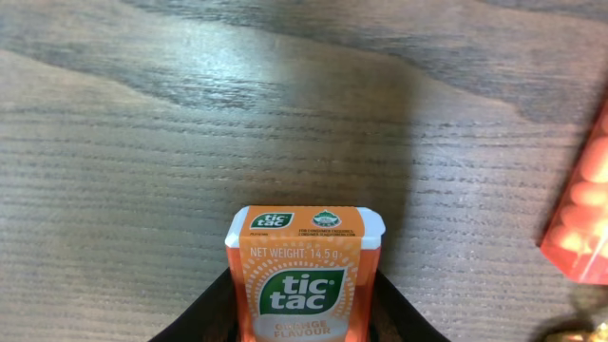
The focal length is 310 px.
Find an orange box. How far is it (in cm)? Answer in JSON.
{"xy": [302, 250], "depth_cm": 7.0}
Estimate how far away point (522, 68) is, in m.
0.070
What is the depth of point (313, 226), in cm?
7.4
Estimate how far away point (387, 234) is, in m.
0.089
